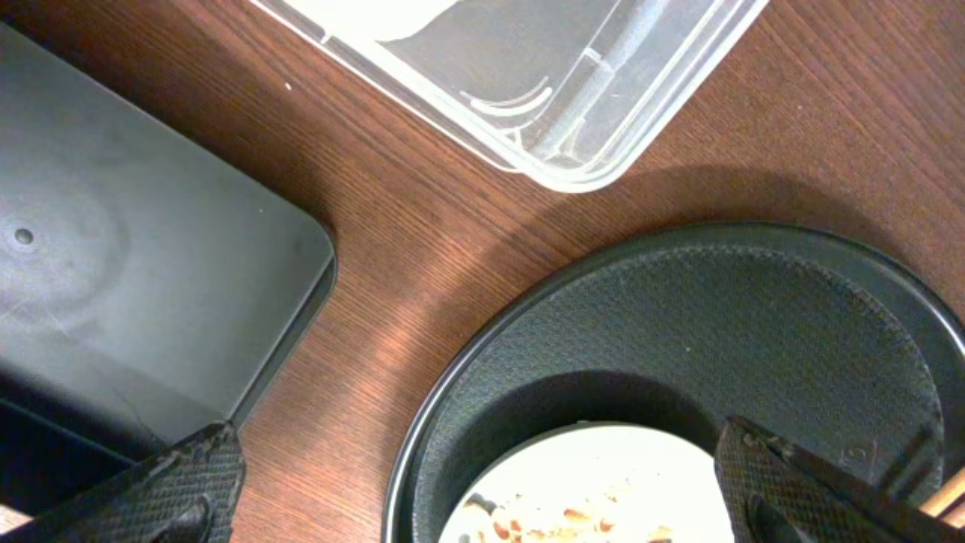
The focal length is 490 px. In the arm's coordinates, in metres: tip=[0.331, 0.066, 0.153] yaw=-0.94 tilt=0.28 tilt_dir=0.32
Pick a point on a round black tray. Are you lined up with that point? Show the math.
Round black tray: at (759, 322)
Going straight down, the gripper lands at: (454, 276)
Offset right in the picture ≈ 0.171 m
Offset up in the picture ≈ -0.027 m
Picture right, in the arm's axes = (cos(yaw), sin(yaw)) = (cos(-0.94), sin(-0.94)) = (0.590, -0.808)
Picture up, in the arm's axes = (-sin(yaw), cos(yaw)) = (0.808, 0.590)
Move = offset right × picture right + offset up × picture up = 0.171 × (0.590, -0.808) + (-0.027) × (0.808, 0.590) = (0.079, -0.154) m
New position = tip + move = (0.331, 0.066) + (0.079, -0.154) = (0.410, -0.088) m
Length of the move = √(0.079² + (-0.154)²) = 0.173 m
Lined up (within 0.02 m)? 0.173 ≥ 0.02, so no
